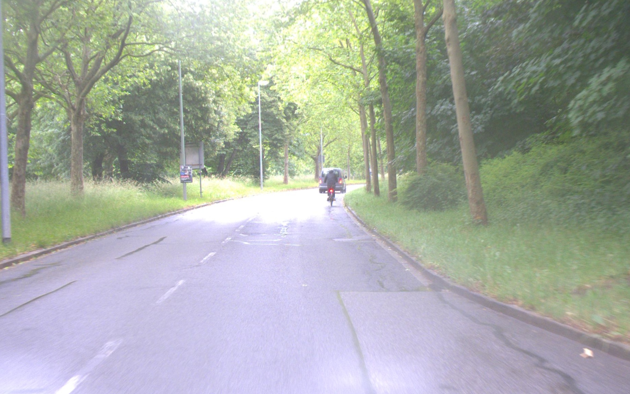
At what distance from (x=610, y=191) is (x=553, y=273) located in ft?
25.9

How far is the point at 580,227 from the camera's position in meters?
19.9

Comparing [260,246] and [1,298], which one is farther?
[260,246]

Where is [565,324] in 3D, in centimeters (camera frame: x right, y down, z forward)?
(234, 118, 1103)

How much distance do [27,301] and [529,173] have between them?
683 inches

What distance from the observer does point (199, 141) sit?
2767 inches

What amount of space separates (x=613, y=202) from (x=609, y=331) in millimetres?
10085

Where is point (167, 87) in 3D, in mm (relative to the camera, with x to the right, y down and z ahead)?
(-7980, -5853, 63829)

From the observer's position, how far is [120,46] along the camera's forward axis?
47331mm

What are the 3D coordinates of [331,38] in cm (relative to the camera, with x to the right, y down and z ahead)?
(76, -753, 5621)

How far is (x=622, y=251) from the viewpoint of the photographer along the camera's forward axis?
15.0 metres

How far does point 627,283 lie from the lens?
40.4 feet

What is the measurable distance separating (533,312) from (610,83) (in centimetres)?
619

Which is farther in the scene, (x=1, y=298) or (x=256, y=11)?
(x=256, y=11)

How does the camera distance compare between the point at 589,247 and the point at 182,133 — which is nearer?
the point at 589,247

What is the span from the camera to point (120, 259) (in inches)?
891

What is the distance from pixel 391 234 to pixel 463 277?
485 inches

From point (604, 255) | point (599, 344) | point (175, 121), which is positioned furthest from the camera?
point (175, 121)

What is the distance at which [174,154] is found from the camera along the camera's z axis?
63803 mm

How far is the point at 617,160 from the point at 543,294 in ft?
41.2

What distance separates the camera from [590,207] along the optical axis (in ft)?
69.3

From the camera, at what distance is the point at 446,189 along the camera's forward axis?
106 feet

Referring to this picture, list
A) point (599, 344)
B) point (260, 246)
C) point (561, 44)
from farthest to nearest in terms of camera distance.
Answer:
point (260, 246) → point (561, 44) → point (599, 344)
